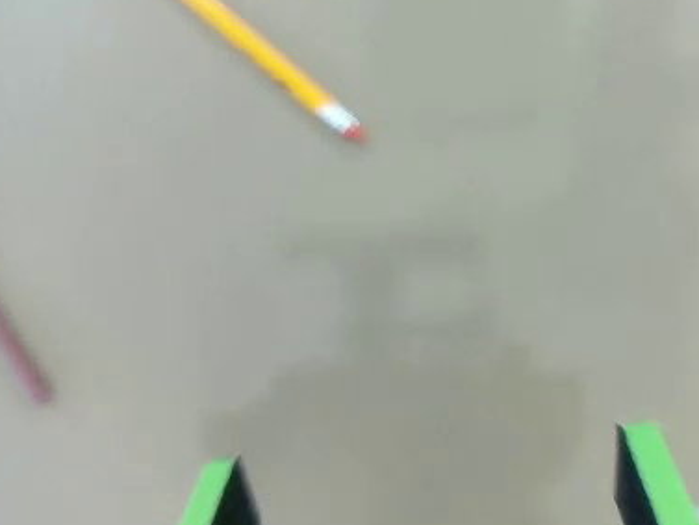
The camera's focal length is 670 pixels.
Distance of the point at [518, 242] from camera < 600 mm? Return a boolean. Answer: true
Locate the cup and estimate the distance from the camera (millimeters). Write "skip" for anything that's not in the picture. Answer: skip
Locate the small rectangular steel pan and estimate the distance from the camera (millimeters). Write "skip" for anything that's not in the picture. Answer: skip
Give a pixel on the yellow pen, and its distance along the optical axis in millimeters. Write "skip" for anything that's not in the picture. Answer: [243, 38], 284 mm
What is the distance between the camera and the point at [353, 56]? Answer: 286 mm
